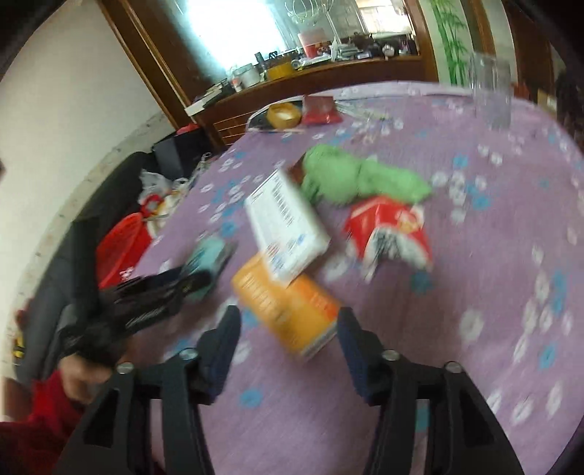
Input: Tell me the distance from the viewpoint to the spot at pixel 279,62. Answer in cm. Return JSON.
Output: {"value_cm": 70.1}
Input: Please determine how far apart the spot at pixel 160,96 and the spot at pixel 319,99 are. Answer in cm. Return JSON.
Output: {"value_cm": 123.9}
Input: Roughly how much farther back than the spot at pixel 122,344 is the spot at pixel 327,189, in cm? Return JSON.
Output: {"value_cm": 6.7}
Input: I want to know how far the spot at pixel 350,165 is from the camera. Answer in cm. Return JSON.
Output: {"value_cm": 20.6}
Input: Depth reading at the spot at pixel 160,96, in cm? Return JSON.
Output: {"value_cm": 101.7}
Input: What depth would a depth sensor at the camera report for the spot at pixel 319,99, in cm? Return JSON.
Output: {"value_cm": 45.6}
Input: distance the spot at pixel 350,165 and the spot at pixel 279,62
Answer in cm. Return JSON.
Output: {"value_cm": 88.2}
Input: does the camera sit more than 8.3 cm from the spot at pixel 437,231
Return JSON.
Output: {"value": true}
